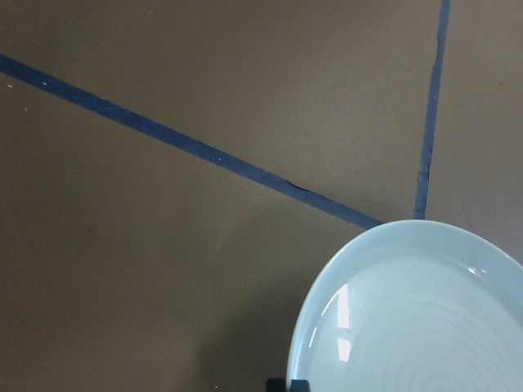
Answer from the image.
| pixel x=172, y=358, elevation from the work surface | 0cm |
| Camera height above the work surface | 21cm |
